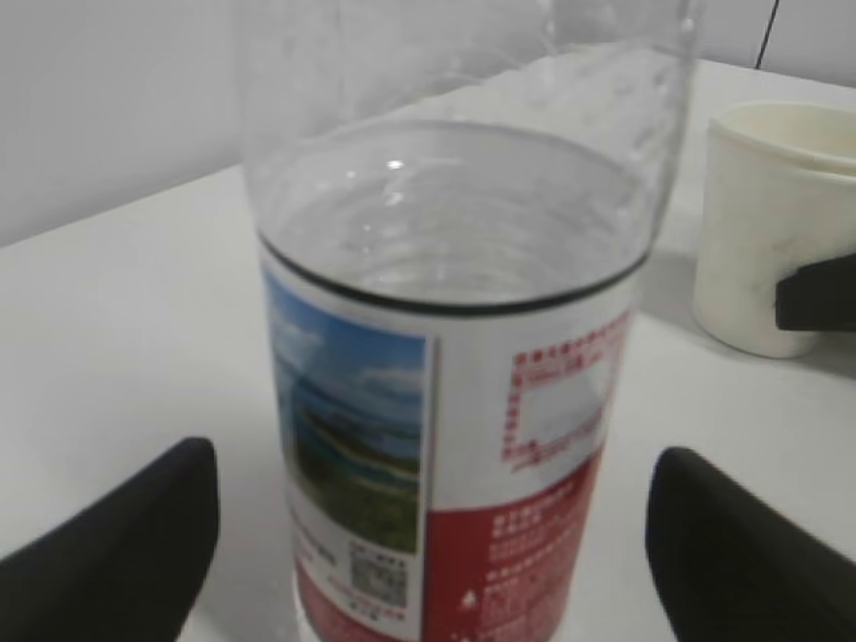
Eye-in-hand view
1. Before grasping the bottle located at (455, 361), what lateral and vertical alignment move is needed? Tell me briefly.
It needs 0.00 m right and 0.04 m up.
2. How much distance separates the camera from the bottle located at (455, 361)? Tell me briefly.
0.08 m from the camera.
